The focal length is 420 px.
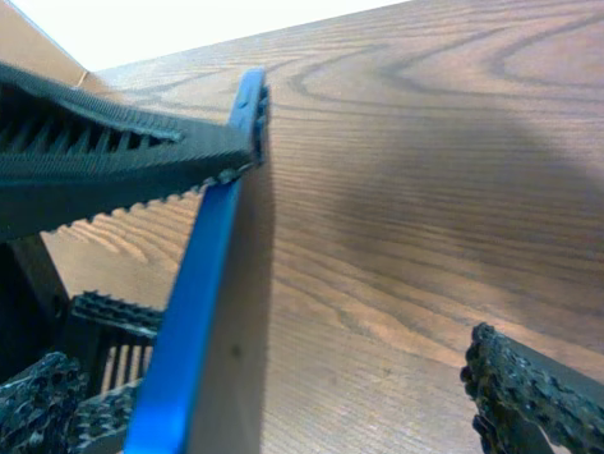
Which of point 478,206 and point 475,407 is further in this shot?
point 478,206

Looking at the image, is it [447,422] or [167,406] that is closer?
[167,406]

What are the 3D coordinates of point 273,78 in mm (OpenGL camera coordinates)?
(-36, 183, -509)

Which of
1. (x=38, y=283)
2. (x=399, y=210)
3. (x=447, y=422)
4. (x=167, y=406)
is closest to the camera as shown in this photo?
(x=167, y=406)

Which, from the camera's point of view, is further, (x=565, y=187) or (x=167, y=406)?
(x=565, y=187)

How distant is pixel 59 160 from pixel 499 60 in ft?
1.24

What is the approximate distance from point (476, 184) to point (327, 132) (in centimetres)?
15.7

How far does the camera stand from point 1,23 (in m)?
0.71

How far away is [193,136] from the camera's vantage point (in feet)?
0.30

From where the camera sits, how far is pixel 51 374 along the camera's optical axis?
3.21 inches

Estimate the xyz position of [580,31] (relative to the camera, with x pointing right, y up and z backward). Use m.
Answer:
(0.212, 0.150, -0.341)

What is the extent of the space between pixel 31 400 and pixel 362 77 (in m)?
0.42

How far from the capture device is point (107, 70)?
805mm

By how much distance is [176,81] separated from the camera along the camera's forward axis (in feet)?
2.08

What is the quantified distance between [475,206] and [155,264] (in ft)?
1.05

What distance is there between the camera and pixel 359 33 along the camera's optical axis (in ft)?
1.54

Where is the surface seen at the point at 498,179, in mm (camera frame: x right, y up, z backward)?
(139, 34, -311)

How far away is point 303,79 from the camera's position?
0.48 m

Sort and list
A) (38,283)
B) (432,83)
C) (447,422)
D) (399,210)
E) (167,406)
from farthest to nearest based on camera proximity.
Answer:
(432,83) > (399,210) > (447,422) > (38,283) > (167,406)

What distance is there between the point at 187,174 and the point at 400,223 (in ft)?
0.87

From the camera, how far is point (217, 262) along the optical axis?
0.07 metres

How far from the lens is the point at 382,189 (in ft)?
1.16

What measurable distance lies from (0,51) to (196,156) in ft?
2.93
